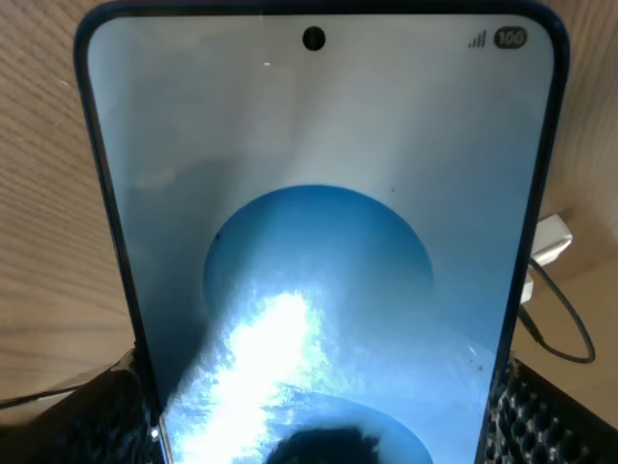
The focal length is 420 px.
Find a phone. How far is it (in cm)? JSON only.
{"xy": [321, 134], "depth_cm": 7.0}
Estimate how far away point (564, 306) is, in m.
0.756
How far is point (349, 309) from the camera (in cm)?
8.3
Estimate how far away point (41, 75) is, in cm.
11.6
